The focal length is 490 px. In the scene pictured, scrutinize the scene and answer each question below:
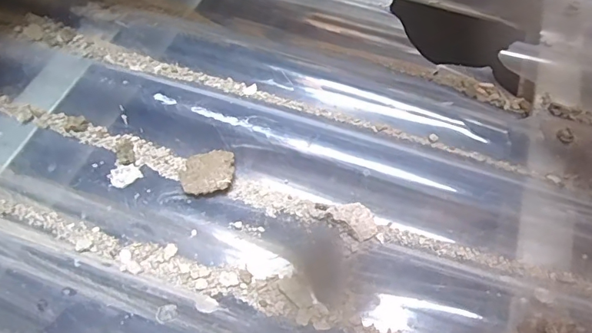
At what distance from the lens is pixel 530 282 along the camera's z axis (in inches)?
11.76

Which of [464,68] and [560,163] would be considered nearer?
[560,163]

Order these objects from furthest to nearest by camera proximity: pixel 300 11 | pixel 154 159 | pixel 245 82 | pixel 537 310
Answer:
pixel 300 11 > pixel 245 82 > pixel 154 159 > pixel 537 310

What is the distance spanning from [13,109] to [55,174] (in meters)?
0.08

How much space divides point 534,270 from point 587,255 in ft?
0.11

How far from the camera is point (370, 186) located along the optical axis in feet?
1.07

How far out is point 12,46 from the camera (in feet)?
1.25

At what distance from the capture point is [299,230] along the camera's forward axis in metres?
0.31

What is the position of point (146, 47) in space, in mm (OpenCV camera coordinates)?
(-122, -97, 398)

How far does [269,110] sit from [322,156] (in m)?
0.06

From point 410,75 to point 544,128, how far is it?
10.7 cm

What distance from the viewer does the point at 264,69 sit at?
388 millimetres

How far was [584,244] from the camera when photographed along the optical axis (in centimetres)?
30.4

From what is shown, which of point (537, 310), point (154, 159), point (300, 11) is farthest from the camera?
point (300, 11)

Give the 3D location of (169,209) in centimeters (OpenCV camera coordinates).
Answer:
(-8.1, 2.8, 31.2)

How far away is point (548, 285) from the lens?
0.30 metres

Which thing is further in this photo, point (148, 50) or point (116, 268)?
point (148, 50)

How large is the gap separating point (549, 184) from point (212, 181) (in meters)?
0.23

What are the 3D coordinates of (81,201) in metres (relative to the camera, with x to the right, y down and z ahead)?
(-0.138, 0.022, 0.315)

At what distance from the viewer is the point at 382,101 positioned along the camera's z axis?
37.3 centimetres

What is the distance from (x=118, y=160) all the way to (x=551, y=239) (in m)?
0.29

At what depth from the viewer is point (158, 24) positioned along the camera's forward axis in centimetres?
41.1
